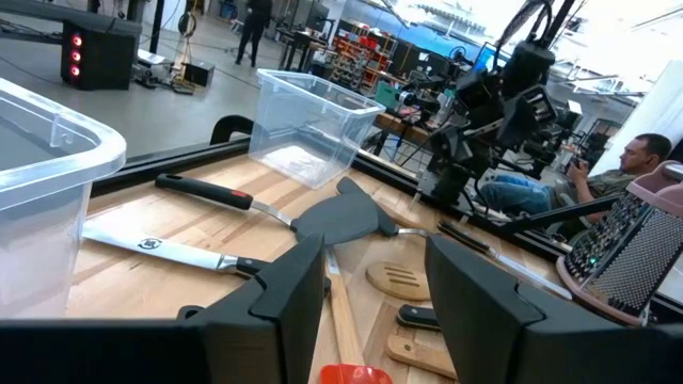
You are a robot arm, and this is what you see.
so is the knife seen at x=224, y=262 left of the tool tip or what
yes
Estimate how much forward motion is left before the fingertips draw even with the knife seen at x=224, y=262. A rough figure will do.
roughly 19 cm
